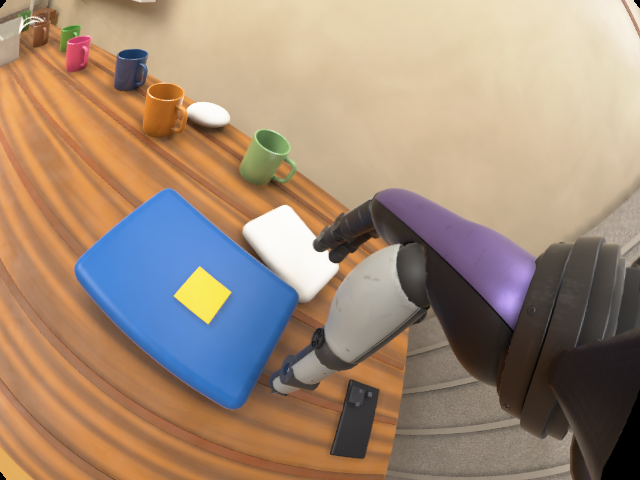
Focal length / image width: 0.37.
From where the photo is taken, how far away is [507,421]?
0.521 m

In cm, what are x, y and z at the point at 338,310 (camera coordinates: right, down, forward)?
(1.1, 4.4, 14.3)

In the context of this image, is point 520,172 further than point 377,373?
Yes

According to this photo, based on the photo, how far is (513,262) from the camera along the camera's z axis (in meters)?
0.074

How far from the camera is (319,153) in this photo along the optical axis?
0.860 m

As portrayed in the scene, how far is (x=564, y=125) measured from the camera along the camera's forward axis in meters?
0.452

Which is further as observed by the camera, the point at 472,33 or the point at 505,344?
the point at 472,33

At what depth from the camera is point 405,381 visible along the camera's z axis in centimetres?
114.5

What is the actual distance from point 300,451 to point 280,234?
0.379 meters

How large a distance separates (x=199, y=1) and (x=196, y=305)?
1054mm

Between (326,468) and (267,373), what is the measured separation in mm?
203

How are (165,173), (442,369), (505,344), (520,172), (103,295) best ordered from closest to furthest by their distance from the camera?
1. (505,344)
2. (103,295)
3. (165,173)
4. (520,172)
5. (442,369)

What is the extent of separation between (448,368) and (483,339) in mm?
1242

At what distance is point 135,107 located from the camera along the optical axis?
0.403 m

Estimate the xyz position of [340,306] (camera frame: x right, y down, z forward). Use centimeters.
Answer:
(1.3, 4.1, 14.2)

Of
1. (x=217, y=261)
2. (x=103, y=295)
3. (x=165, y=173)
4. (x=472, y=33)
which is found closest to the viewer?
(x=103, y=295)

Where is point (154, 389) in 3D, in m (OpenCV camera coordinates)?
(-0.216, 0.195, 0.214)

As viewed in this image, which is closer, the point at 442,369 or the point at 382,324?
the point at 382,324

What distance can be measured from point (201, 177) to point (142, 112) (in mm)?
273

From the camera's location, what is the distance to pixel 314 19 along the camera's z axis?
0.520 metres

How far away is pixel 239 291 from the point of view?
10.79 inches

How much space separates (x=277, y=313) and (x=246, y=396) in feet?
0.366

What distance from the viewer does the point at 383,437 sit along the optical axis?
34.7 centimetres
